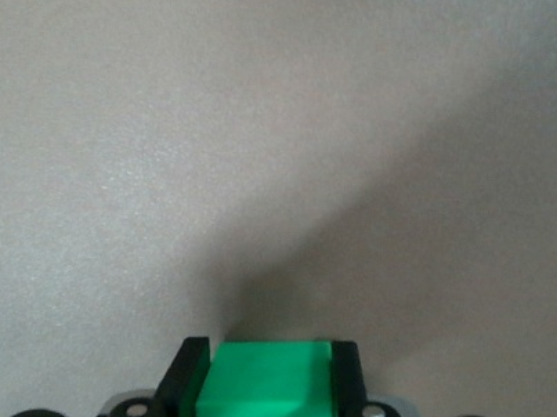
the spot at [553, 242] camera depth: 0.160 m.
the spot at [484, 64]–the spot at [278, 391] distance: 0.110 m.
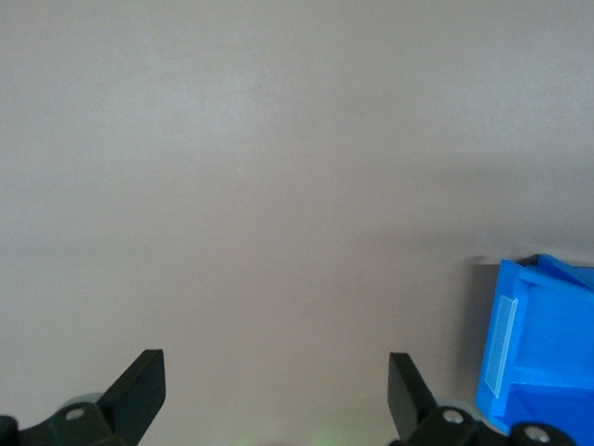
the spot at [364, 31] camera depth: 0.526 m.
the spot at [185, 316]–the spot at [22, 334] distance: 0.321 m.
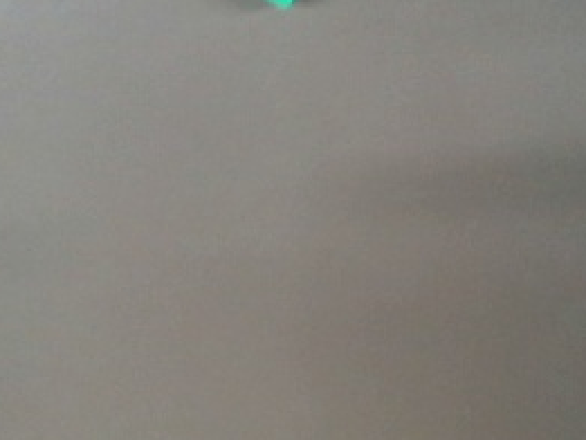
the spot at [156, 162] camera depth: 0.471 m.
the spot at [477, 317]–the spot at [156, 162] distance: 0.198 m.
